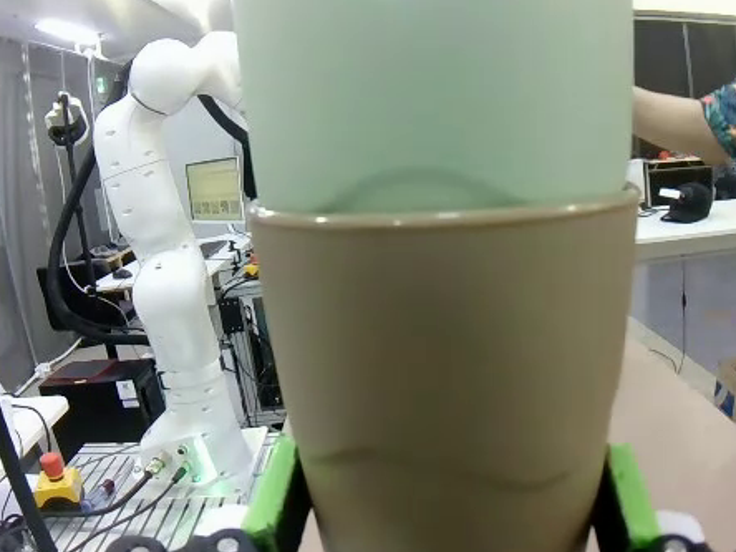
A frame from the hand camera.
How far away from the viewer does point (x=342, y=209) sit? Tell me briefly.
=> Roughly 0.10 m from the viewpoint.
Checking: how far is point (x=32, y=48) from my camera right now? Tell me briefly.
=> 3.89 m.
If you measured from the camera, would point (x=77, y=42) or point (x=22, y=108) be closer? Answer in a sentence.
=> Point (x=22, y=108) sits closer.
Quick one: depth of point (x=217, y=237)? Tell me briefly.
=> 3.25 m.
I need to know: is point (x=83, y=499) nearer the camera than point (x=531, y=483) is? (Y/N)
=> N
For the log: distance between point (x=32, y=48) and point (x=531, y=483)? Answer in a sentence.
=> I'd say 4.95 m.
